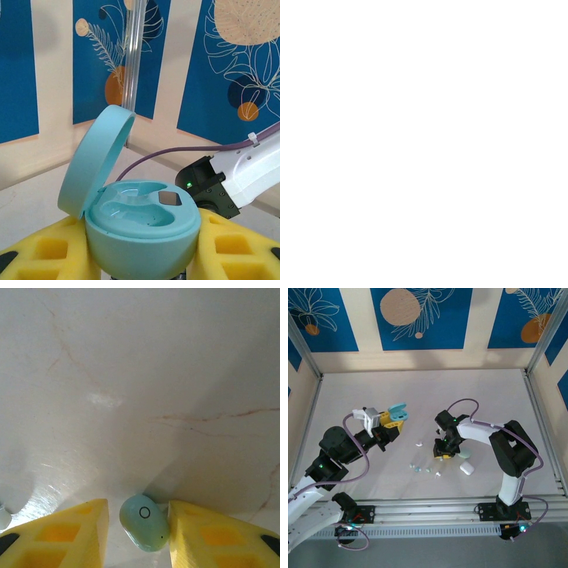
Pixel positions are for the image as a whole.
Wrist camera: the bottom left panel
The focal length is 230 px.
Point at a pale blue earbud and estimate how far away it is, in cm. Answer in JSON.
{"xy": [144, 522], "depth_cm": 8.5}
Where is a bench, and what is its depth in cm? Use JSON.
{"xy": [195, 375], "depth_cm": 6.1}
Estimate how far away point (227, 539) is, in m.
0.069
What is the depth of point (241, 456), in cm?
6.8
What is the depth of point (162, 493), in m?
0.088
